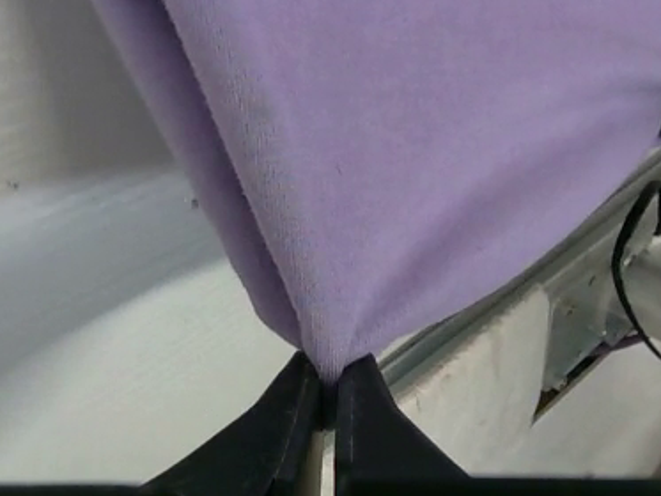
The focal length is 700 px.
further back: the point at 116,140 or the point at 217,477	The point at 116,140.
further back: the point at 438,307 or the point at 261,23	The point at 438,307.
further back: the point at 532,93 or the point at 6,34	The point at 532,93.
